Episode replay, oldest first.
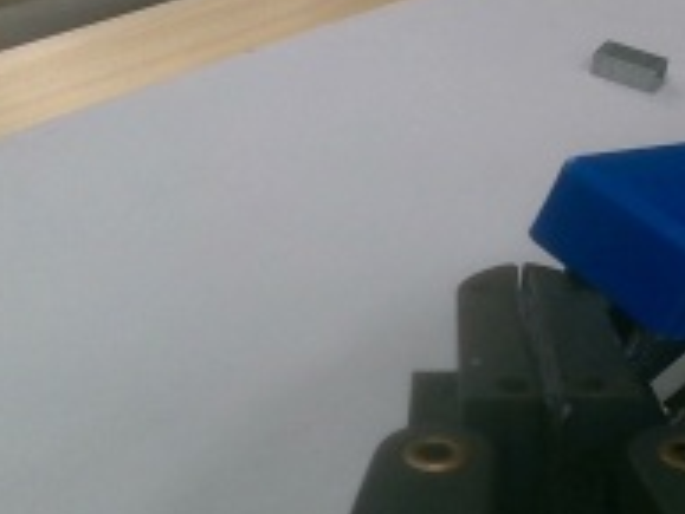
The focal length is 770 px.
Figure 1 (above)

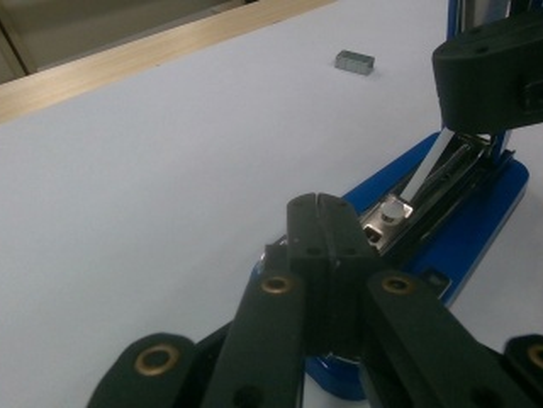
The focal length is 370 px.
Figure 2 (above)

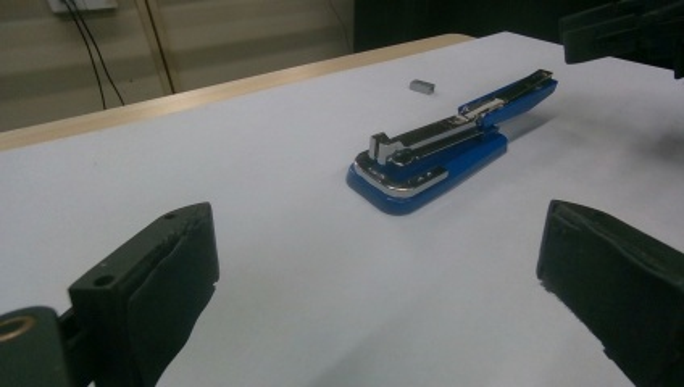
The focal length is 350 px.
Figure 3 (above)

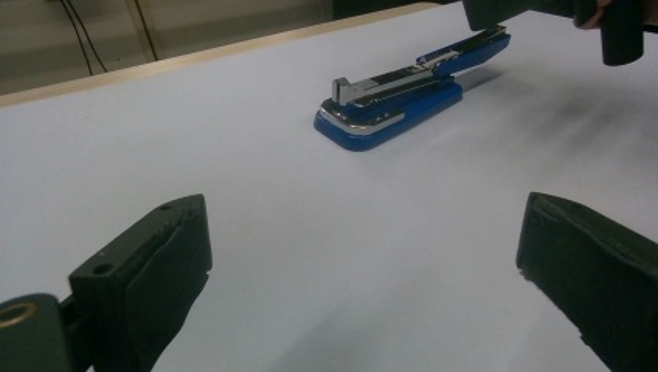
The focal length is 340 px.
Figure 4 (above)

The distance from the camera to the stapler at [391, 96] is 10 inches.
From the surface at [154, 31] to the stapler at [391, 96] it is 52 inches.
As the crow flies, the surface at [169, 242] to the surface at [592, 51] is 19 inches.
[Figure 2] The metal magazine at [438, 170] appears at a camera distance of 5 inches.
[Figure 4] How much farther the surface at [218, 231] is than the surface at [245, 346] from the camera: 2 inches.
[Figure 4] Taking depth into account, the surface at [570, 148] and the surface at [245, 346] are 10 inches apart.
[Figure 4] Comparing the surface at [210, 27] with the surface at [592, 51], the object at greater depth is the surface at [210, 27].
